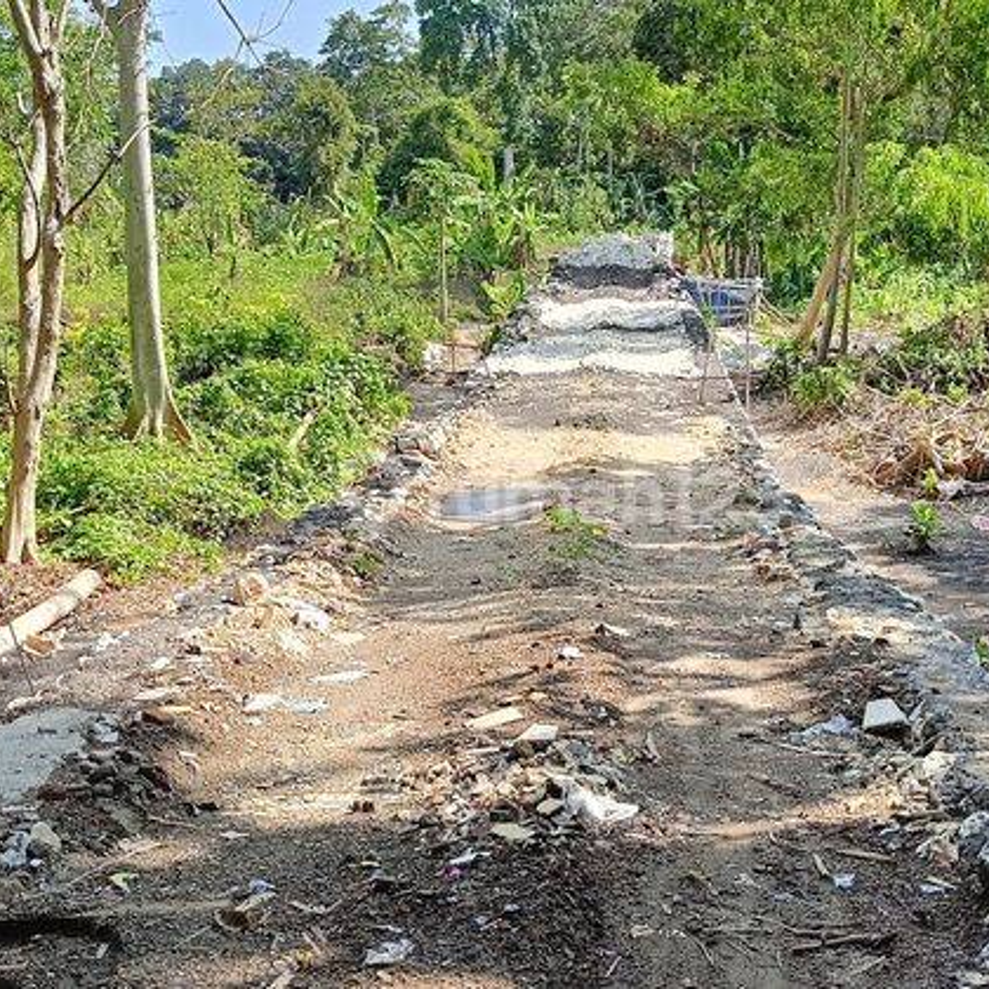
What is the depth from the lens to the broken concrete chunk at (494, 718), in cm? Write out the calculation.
Edges: (468, 729), (521, 709)
Real size across the view ≈ 25.4 cm
Size in pixels = √((521 − 468)² + (729 − 709)²) = 57 px
Focal length ≈ 1340 px
Depth = focal length × real size / size in pixels = 1340 × 25.4 / 57 = 597.1 cm
